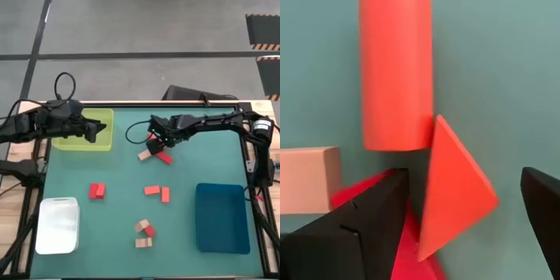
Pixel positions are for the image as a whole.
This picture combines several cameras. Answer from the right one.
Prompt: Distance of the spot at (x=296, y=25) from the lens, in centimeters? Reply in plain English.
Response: From the lens, the spot at (x=296, y=25) is about 13.7 cm away.

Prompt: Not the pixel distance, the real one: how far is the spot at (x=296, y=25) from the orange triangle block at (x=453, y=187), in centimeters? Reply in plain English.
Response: The distance separating the spot at (x=296, y=25) and the orange triangle block at (x=453, y=187) is roughly 11.5 cm.

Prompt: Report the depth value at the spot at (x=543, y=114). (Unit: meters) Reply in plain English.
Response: Along the camera's viewing axis, the spot at (x=543, y=114) is 0.118 m out.

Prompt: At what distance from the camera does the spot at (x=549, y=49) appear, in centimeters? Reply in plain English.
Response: Along the camera's viewing axis, the spot at (x=549, y=49) is 11.5 cm out.

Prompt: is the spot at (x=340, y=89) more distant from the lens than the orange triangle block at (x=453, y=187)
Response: Yes

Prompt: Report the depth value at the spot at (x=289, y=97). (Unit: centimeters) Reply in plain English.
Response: Looking through the camera, the spot at (x=289, y=97) is about 14.1 cm away.

